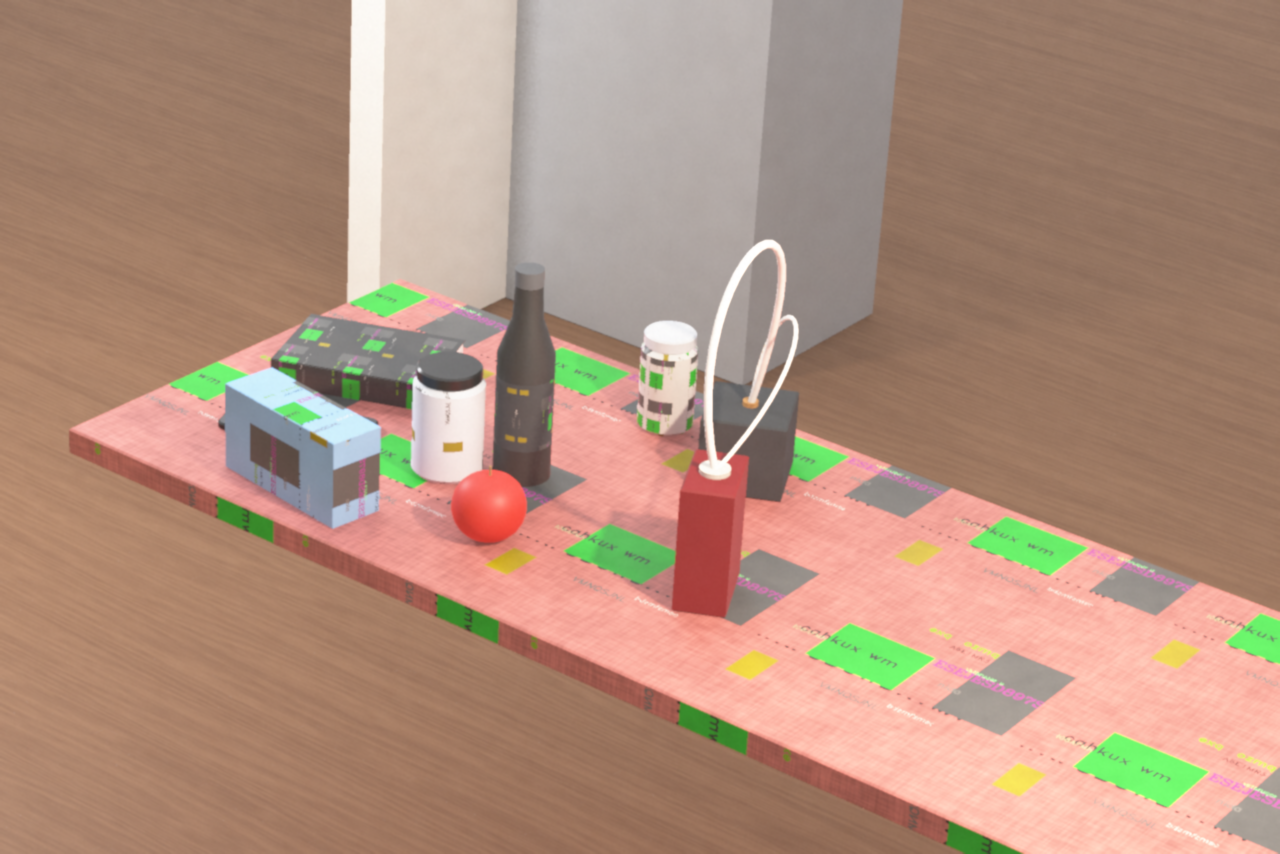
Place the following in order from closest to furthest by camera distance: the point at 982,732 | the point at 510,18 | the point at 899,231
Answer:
the point at 982,732 → the point at 510,18 → the point at 899,231

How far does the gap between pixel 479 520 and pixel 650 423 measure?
1.052 ft

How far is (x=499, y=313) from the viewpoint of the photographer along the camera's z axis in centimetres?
507.6

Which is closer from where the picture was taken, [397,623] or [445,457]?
[445,457]

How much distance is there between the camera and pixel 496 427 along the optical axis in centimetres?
322.9

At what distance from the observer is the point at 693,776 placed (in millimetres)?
3906

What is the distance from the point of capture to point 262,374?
3.224 meters

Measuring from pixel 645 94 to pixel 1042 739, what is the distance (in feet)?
6.961

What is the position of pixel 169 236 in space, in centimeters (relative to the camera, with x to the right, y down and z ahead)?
(-78.2, -31.7, 527.4)

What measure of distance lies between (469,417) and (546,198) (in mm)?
1828

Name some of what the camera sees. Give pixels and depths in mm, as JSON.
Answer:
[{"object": "book", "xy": [358, 359], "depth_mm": 3414}, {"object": "box", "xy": [302, 447], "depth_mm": 3136}]

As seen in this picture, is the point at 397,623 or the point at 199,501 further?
the point at 397,623

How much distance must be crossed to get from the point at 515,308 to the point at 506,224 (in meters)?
1.902

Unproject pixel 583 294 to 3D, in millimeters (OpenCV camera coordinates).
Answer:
(-89, -209, 5019)

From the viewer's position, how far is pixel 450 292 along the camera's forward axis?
4.998 m

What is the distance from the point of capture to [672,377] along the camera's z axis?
3.322 m

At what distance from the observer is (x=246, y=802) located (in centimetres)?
380.1

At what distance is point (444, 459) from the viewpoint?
3218mm
